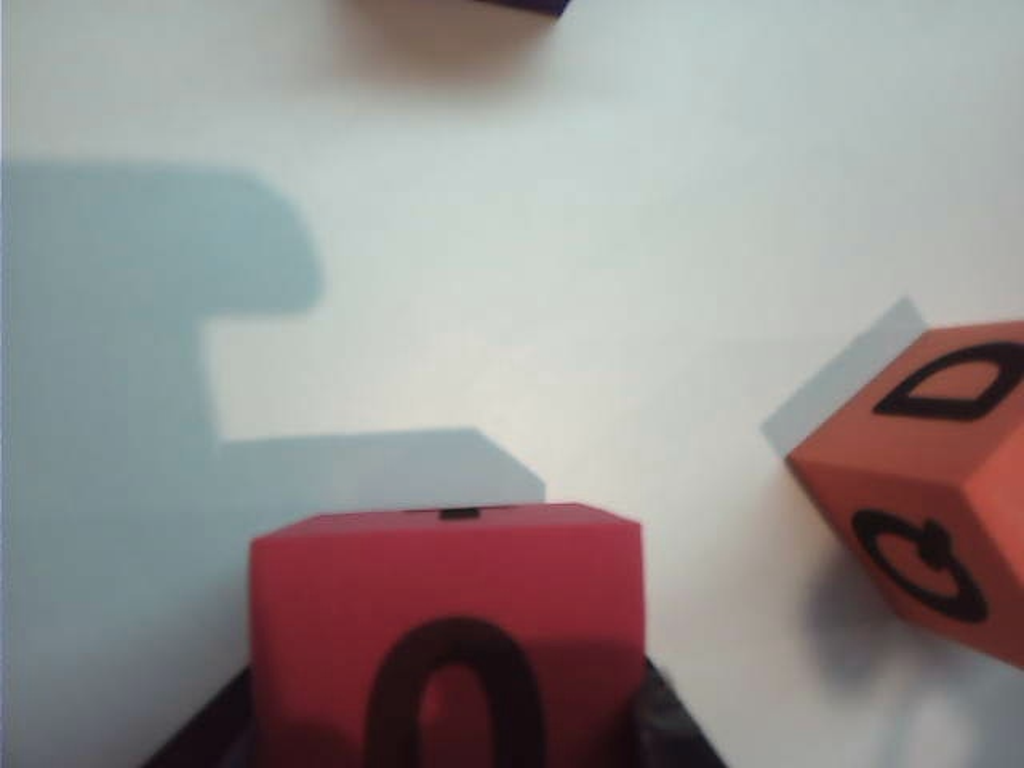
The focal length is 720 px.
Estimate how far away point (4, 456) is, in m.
0.13
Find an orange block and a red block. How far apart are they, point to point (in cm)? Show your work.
Orange block: at (912, 471), depth ≈ 13.6 cm
Red block: at (432, 639), depth ≈ 9.1 cm
Gap in the image plane ≈ 8.5 cm
Depth gap = 13.6 − 9.1 = 4.5 cm
Total distance = √(gap in the image plane² + depth gap²) = √(8.5² + 4.5²) = 9.6 cm
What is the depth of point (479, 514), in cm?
11.5
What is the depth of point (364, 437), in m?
0.15
